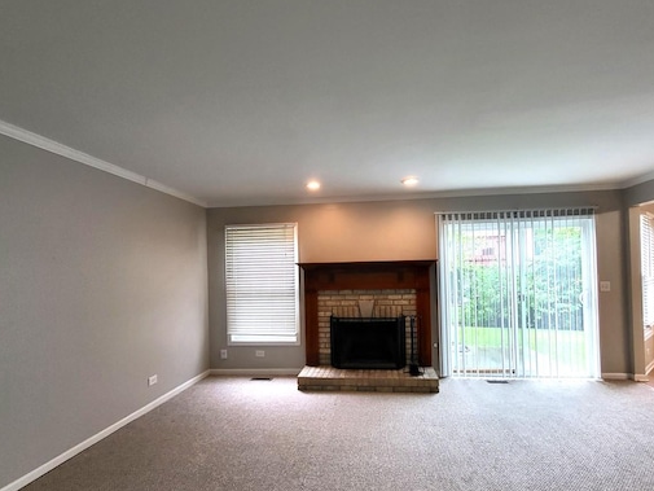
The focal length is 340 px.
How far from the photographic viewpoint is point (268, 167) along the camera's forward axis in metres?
3.45

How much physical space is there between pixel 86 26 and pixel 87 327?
2.40m

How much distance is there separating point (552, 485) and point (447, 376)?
7.50 feet

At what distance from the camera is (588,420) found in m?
3.01

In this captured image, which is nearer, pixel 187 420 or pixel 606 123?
pixel 606 123

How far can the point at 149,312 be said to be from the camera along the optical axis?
147 inches

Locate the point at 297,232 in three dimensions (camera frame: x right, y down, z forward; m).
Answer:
(-0.41, -0.16, 4.91)

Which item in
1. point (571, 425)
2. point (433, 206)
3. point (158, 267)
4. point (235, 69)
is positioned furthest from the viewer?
point (433, 206)

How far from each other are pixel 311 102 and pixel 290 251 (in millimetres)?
2940

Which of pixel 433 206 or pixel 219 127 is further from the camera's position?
pixel 433 206

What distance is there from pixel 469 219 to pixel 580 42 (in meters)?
3.09

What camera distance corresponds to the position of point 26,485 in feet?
7.72

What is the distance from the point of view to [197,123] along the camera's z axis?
2.46 metres

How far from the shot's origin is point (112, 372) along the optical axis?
3.20m

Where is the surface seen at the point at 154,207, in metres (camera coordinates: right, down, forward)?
(-1.91, -0.40, 3.96)

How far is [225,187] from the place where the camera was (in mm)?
4204

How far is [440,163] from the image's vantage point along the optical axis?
3405mm

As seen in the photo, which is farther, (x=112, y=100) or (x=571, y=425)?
(x=571, y=425)

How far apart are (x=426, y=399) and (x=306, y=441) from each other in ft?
5.10

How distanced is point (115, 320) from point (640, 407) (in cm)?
523

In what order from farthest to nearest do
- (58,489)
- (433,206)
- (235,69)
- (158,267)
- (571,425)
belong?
(433,206), (158,267), (571,425), (58,489), (235,69)

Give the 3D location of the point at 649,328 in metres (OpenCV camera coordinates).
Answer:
(4.37, 1.13, 4.41)

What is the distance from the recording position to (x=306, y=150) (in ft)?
9.85
